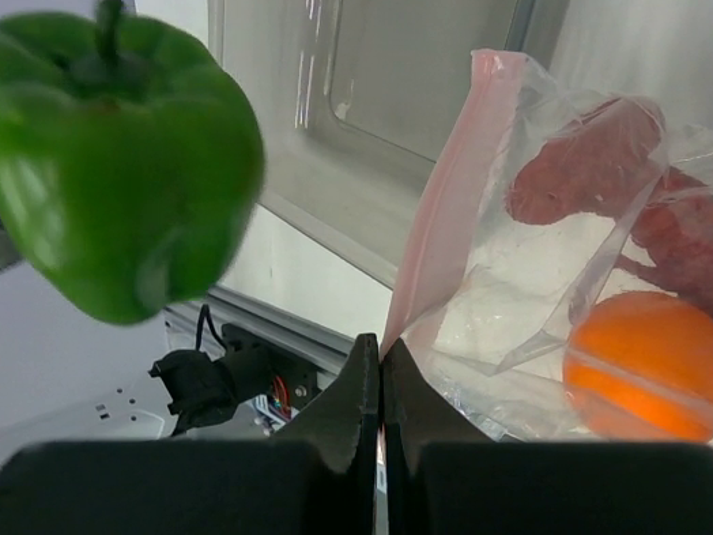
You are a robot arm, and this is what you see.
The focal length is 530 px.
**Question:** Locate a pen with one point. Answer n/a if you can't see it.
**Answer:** n/a

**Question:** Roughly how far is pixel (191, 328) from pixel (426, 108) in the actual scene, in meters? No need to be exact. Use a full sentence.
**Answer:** A string stretched from pixel (191, 328) to pixel (426, 108) would measure 0.57 metres.

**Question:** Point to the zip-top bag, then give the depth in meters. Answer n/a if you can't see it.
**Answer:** (524, 262), 0.27 metres

